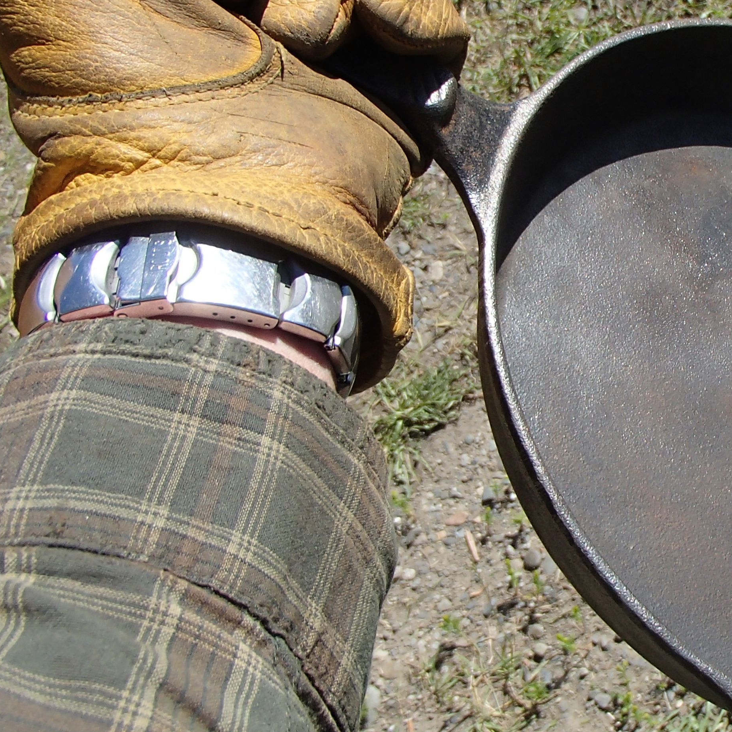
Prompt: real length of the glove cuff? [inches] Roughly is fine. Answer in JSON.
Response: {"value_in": 4}

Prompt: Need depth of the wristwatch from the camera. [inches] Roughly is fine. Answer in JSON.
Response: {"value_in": 13}

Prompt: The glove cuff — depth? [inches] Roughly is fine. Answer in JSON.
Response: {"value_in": 13}

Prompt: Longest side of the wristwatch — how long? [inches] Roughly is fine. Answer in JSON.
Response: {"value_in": 3}

